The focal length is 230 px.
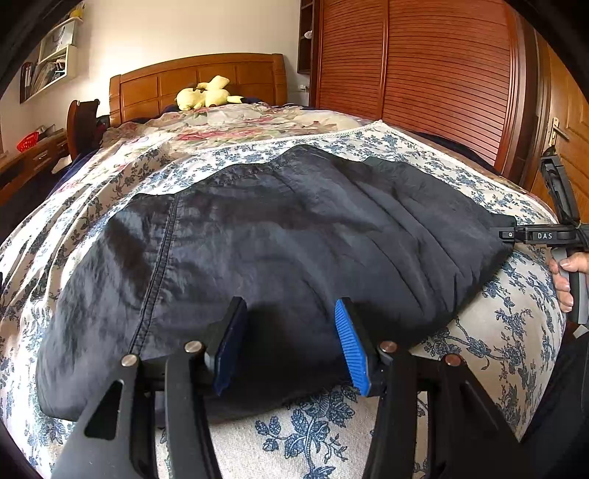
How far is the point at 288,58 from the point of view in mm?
1477

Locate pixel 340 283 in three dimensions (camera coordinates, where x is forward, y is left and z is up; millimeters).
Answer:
(136, -30, -24)

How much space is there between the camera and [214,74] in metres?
1.276

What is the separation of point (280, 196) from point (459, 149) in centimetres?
72.7

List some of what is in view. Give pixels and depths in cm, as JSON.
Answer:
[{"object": "bed", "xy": [479, 324], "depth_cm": 13.3}, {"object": "dark garment", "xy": [265, 250], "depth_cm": 16.2}]

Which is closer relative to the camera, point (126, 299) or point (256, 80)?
point (126, 299)

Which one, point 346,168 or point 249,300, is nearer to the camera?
point 249,300

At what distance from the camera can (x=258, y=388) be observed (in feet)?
0.317

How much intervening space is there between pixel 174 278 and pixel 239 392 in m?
0.092

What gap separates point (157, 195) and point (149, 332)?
0.705 feet

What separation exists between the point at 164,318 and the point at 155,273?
45 millimetres

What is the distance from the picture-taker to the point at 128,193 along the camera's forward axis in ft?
1.180

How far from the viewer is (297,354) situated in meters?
0.107

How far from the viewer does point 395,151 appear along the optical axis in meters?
0.566

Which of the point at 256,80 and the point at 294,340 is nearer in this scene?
the point at 294,340

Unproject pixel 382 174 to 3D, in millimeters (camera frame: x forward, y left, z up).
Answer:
(318, -140, 109)

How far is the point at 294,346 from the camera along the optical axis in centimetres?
11.0

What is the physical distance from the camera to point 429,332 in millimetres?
127
